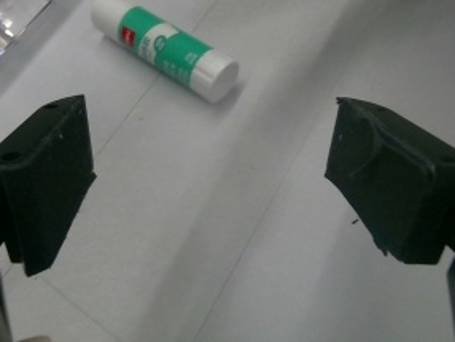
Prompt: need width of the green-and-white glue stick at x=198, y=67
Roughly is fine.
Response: 2 centimeters

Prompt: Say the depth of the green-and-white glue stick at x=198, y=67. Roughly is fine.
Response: 18 centimeters

